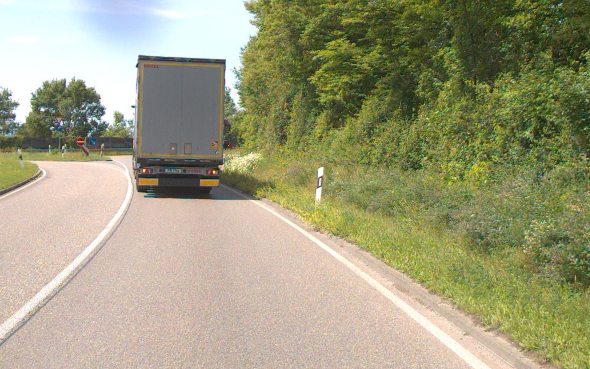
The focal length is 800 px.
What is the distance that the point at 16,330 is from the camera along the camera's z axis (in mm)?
6621

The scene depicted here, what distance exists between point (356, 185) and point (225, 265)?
13.0 m

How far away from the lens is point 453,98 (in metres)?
20.6

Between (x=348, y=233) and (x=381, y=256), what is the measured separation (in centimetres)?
276

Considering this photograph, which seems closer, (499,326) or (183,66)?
(499,326)

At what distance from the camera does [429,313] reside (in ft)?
25.7

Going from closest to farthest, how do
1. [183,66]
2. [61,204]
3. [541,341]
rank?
1. [541,341]
2. [61,204]
3. [183,66]

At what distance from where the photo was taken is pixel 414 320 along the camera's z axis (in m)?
7.39

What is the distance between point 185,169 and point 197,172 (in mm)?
3356

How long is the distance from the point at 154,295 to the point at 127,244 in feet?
14.8

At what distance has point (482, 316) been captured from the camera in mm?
7012

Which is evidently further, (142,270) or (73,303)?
(142,270)

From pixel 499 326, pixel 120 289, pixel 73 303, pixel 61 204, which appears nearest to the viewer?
pixel 499 326

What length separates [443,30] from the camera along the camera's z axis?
77.0ft

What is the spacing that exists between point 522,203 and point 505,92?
6.37 m

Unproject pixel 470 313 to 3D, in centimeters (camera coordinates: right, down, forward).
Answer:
(157, 110, 732)

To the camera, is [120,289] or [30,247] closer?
[120,289]

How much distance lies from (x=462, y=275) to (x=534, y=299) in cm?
152

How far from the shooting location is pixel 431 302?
810 cm

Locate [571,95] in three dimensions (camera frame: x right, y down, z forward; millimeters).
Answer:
(4208, -1293, 12336)

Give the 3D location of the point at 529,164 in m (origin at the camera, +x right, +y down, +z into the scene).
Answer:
(4.24, -0.35, 14.73)

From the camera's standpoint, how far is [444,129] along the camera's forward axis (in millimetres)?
19736

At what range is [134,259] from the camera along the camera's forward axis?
36.0 ft
